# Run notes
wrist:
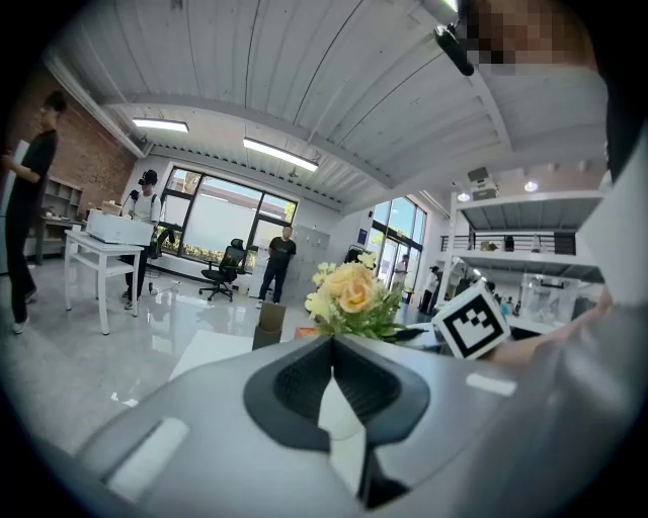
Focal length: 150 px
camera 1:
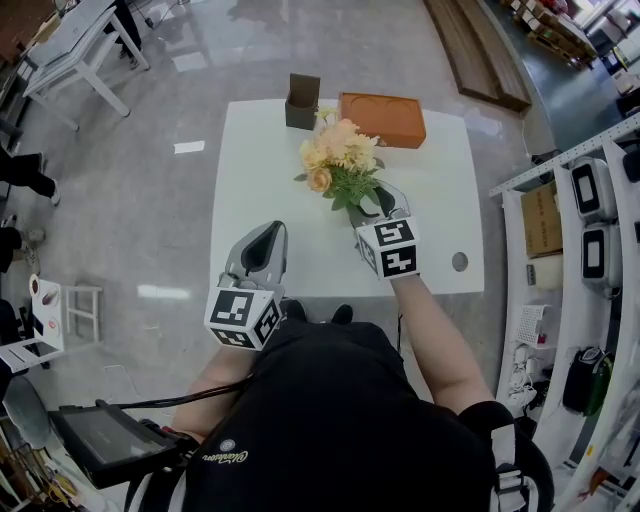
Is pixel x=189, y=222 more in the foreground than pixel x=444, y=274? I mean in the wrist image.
No
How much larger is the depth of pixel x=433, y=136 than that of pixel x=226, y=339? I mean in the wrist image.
Approx. 2.9 ft
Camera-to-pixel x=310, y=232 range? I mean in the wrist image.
Approx. 11.2 ft
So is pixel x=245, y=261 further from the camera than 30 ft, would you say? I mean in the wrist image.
No
